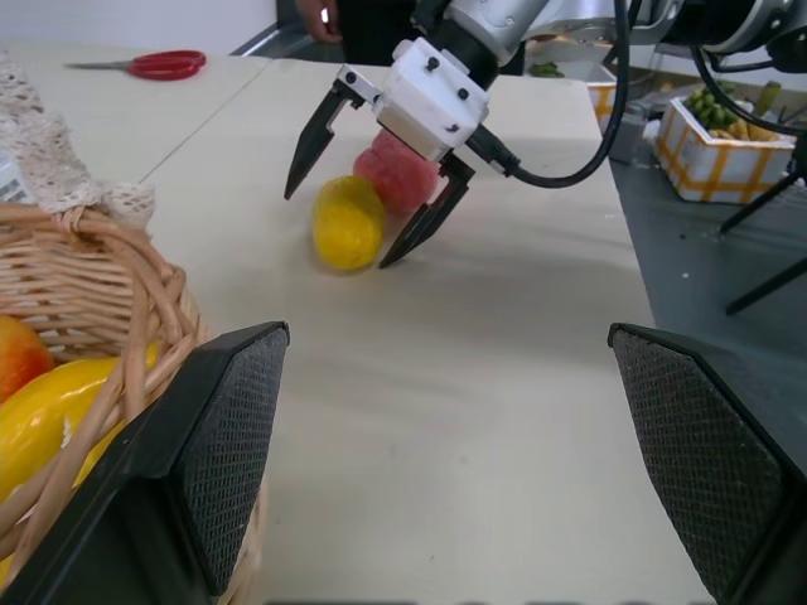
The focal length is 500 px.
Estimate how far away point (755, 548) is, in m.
0.061
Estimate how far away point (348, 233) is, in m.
0.299
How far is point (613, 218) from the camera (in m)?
0.376
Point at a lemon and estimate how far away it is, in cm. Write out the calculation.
Position in the image: (348, 211)
Endpoints: (313, 223), (382, 223)
Span in pixels = 382 - 313 = 69 px
True span ≈ 4.3 cm
Depth = focal length * true span / span in pixels = 500 * 4.3 / 69 = 31.2 cm
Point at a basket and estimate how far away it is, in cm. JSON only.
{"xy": [85, 277], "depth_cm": 20.2}
